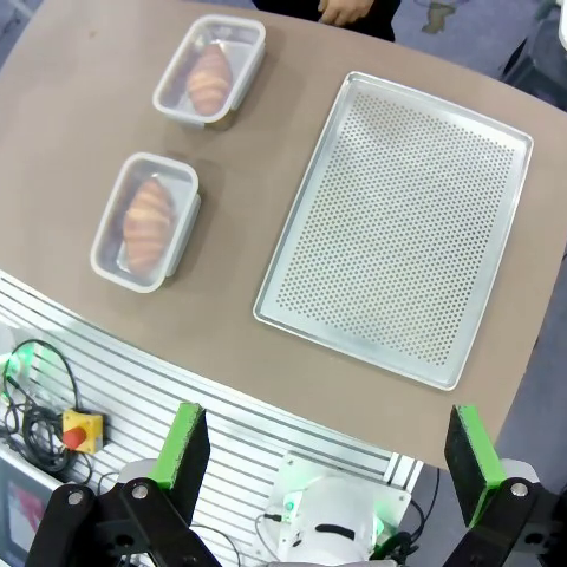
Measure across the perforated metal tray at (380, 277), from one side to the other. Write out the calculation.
Real span ≈ 30.8 cm
Opposite edges: (299, 190), (498, 265)
Span in the image = sqrt((498 - 299)^2 + (265 - 190)^2) = 213 px
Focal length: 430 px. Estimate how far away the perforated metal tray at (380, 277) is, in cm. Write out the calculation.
Depth = focal length * real span / span in the image = 430 * 30.8 / 213 = 62.2 cm
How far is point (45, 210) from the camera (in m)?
0.642
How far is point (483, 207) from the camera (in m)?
0.593
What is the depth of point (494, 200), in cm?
59.2
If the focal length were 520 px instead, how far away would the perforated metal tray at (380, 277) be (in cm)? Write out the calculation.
Depth = focal length * real span / span in the image = 520 * 30.8 / 213 = 75.2 cm
